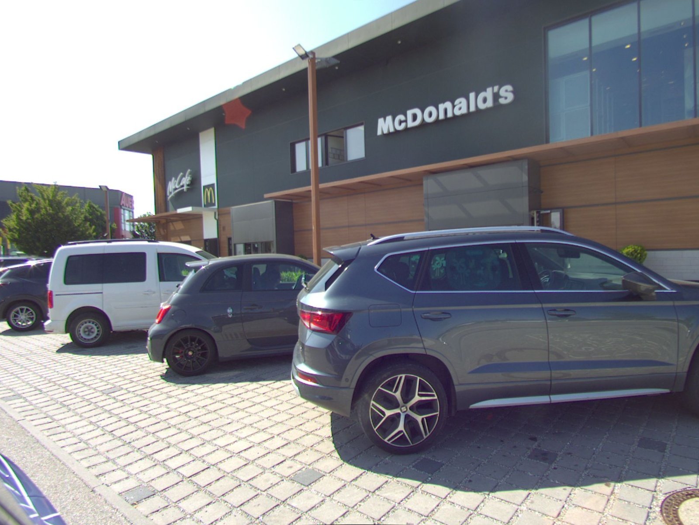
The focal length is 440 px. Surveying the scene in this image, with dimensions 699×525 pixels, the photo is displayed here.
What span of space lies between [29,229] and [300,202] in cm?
1965

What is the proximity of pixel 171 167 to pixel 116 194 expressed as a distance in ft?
154

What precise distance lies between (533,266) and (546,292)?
0.71 feet

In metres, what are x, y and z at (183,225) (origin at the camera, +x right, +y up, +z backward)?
(-10.65, 2.29, -28.29)

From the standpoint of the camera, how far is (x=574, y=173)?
12.9 metres

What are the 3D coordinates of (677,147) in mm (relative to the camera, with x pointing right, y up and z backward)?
(8581, 2920, -11173)

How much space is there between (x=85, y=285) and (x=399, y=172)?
10.3 meters

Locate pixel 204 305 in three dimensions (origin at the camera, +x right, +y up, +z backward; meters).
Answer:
(-1.84, -0.53, -5.60)

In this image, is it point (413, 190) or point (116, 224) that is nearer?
point (413, 190)

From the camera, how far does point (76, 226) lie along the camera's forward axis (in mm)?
29492

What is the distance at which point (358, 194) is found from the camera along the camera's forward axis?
1846cm

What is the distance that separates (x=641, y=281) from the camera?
3.15 m

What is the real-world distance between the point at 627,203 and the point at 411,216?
7181 millimetres

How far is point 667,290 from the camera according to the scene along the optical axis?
3.23 metres

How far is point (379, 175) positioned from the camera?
15.7m

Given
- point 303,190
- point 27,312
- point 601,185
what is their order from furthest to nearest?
point 303,190, point 601,185, point 27,312

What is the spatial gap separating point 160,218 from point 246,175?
7629 millimetres

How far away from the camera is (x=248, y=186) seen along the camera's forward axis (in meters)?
23.5

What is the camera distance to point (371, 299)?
315cm

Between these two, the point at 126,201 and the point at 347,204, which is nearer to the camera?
the point at 347,204

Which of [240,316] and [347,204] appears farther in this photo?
[347,204]

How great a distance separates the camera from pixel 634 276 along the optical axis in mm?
3123

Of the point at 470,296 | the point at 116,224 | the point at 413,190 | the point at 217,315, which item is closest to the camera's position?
the point at 470,296
